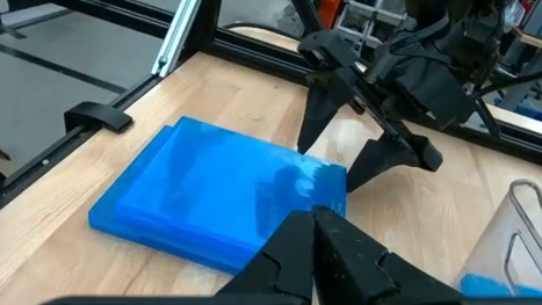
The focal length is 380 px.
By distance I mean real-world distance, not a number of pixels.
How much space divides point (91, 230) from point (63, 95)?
173.9 cm

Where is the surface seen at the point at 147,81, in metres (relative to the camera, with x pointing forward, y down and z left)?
(0.461, -0.086, 0.149)

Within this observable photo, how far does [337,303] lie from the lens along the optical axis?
76 mm

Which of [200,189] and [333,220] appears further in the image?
[200,189]

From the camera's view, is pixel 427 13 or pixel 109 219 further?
pixel 427 13

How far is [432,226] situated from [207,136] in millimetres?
235

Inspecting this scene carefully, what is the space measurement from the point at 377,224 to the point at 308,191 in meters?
0.080

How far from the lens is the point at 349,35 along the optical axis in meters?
2.026

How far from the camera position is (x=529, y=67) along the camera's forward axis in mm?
2003

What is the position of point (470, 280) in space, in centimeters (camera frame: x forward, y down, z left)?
(30.3, 10.4, -16.2)

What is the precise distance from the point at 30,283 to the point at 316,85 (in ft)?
0.879

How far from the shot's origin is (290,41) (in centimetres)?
65.7

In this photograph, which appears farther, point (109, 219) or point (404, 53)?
point (404, 53)

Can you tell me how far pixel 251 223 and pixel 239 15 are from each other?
3.022 metres

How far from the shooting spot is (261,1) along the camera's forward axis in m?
3.502

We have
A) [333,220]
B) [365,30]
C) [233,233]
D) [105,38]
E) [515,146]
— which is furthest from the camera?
[105,38]

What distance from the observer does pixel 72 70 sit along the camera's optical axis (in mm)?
1953

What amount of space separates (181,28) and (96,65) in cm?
179.1

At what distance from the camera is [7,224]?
0.852 ft

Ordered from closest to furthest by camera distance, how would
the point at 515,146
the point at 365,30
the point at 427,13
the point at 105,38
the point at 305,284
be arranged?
the point at 305,284, the point at 427,13, the point at 515,146, the point at 365,30, the point at 105,38

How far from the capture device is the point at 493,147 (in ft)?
1.747

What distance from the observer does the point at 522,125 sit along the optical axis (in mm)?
609

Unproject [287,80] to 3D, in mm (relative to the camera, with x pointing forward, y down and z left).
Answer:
(553, -105, -24)
